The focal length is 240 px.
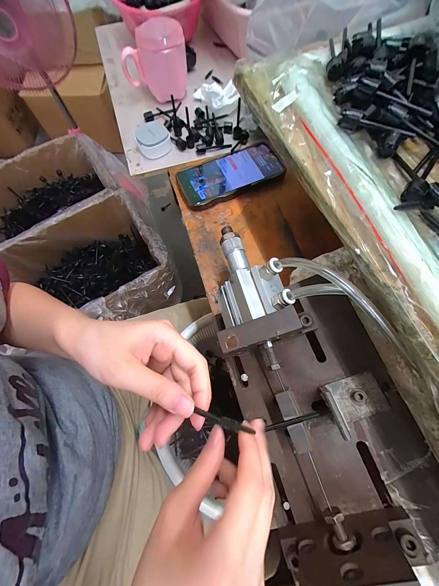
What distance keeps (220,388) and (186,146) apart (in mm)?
480

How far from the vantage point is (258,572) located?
0.133 meters

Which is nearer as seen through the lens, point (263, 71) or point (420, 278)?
point (420, 278)

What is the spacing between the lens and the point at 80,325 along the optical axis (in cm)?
19.9

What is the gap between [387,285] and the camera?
0.565 ft

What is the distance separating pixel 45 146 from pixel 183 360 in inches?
39.13

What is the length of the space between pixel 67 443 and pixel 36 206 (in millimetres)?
875

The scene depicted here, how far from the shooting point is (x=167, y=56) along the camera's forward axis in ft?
1.277

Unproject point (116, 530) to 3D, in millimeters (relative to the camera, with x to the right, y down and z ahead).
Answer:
(-141, 324, 320)

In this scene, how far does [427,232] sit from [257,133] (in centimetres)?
33.7

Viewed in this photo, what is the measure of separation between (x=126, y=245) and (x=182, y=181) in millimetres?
576

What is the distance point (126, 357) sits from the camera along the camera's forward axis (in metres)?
0.172

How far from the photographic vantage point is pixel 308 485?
22.0 cm

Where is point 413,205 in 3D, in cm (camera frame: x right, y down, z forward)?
(14.1, -6.3, 17.6)

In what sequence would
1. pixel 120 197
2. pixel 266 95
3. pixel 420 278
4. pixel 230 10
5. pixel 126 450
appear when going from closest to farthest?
pixel 420 278, pixel 266 95, pixel 126 450, pixel 230 10, pixel 120 197

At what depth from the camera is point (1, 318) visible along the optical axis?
23.7 cm

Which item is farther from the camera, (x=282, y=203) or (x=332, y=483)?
(x=282, y=203)

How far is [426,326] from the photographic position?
0.159 metres

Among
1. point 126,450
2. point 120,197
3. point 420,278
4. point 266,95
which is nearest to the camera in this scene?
point 420,278

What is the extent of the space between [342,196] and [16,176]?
1079 millimetres

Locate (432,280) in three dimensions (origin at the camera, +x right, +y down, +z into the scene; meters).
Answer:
(0.138, -0.008, 0.156)

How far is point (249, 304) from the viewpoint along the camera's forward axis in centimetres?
21.7

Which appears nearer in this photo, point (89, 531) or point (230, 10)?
point (89, 531)
